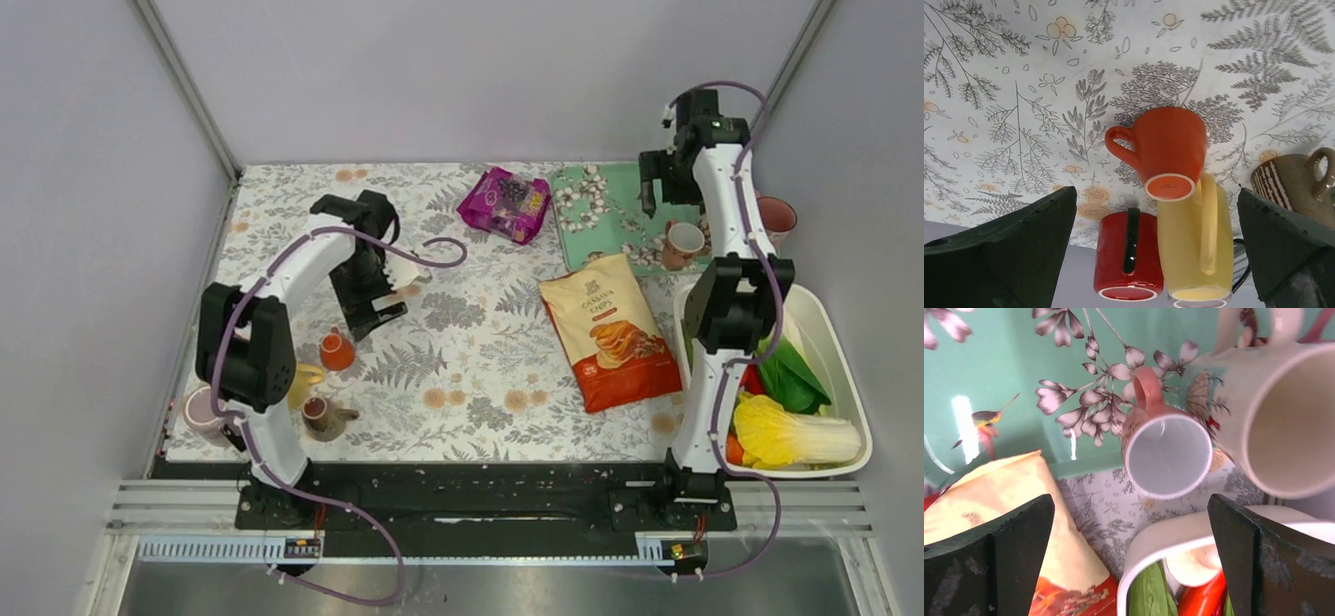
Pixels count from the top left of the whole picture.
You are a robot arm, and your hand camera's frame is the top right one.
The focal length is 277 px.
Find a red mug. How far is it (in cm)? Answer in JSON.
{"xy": [1129, 263], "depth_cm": 29.4}
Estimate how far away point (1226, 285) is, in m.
0.250
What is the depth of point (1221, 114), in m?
0.222
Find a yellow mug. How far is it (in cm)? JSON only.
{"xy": [1200, 244], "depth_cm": 24.6}
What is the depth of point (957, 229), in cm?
38.7
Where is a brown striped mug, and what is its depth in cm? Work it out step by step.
Position in the image: (1296, 183)
Endpoints: (1252, 187), (1330, 188)
Apparent span = √((1330 - 1252)² + (188 - 187)²) = 78 px
Physical span ≈ 6.7 cm
Distance from the camera = focal length × physical span / apparent span = 277 × 6.7 / 78 = 23.8 cm
